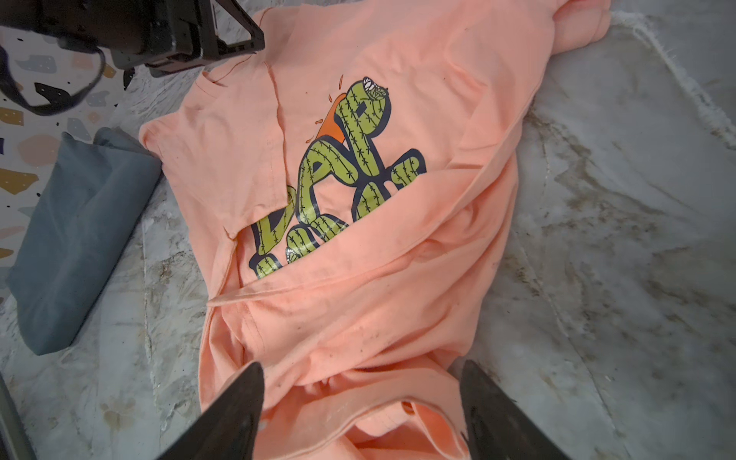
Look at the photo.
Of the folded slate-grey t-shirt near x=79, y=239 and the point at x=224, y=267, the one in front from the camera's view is the point at x=224, y=267.
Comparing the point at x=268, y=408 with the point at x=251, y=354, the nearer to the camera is the point at x=268, y=408.
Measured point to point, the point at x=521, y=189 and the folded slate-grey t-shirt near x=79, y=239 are 0.49 metres apart.
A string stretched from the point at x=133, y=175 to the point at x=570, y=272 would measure 0.47 metres.
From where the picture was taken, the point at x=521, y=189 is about 0.19 metres away.
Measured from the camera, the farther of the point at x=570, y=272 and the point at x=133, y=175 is the point at x=133, y=175.
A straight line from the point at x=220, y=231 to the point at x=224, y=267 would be 0.05 metres long.
